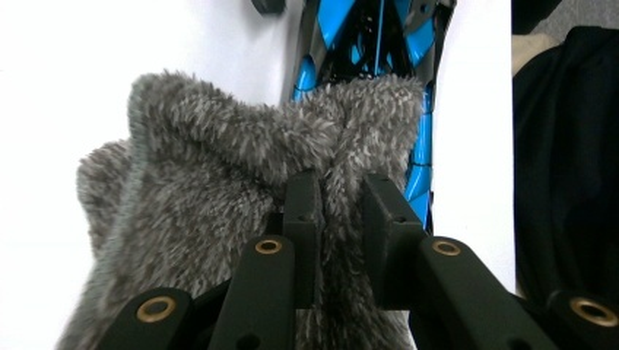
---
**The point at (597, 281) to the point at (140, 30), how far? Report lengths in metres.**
0.332

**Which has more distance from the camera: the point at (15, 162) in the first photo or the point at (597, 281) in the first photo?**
point at (597, 281) in the first photo

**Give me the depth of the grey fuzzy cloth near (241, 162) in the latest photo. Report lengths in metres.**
0.099

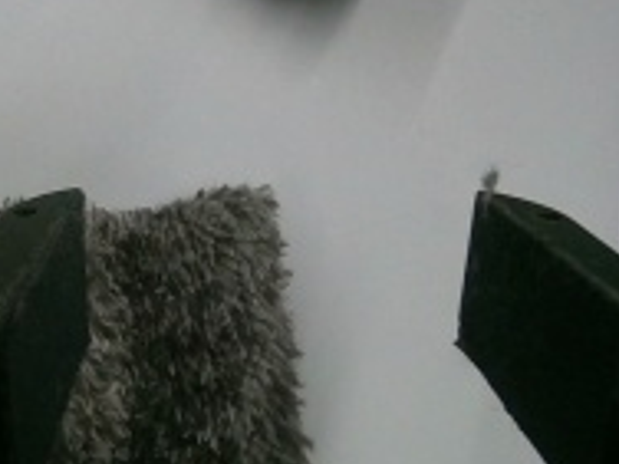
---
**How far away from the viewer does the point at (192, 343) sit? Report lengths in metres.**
0.131

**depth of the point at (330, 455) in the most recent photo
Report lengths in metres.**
0.165

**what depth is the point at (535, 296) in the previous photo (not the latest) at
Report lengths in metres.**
0.238

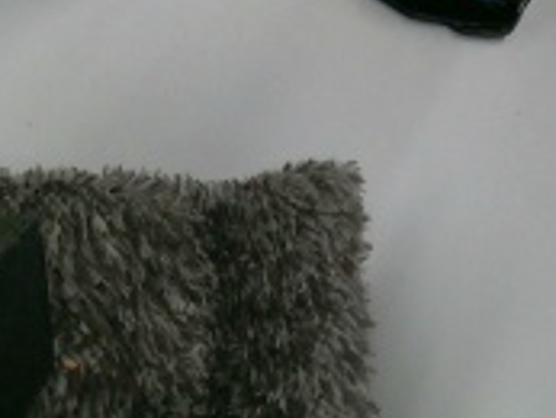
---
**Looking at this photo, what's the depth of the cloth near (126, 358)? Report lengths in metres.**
0.132

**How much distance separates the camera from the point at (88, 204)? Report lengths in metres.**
0.135

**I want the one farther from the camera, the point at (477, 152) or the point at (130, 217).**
point at (477, 152)

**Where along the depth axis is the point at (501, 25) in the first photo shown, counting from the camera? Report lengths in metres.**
0.182

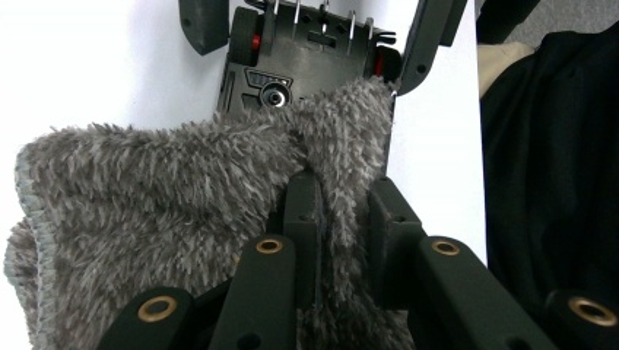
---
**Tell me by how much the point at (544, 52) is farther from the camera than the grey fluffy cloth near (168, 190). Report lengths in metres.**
0.218

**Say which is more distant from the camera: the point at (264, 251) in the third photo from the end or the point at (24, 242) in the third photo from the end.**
point at (264, 251) in the third photo from the end

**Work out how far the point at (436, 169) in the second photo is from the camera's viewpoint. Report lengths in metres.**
0.210

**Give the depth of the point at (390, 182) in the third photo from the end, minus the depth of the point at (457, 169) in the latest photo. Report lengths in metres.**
0.044

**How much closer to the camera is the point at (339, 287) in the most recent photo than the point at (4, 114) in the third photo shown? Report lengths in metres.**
0.103

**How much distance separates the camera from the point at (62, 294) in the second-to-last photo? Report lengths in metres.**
0.131

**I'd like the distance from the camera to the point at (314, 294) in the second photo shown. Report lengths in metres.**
0.181

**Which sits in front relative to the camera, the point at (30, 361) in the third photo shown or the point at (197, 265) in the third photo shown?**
point at (30, 361) in the third photo shown

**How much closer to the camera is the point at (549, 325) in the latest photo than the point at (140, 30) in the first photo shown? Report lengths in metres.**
0.107

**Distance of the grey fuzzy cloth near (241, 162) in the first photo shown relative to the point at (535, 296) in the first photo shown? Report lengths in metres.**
0.255

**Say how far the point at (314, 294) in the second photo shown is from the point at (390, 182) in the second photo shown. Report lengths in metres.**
0.042

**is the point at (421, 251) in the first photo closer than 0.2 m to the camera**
Yes.

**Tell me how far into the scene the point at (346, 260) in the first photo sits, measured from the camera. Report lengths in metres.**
0.089

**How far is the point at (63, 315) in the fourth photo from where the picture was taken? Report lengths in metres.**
0.076

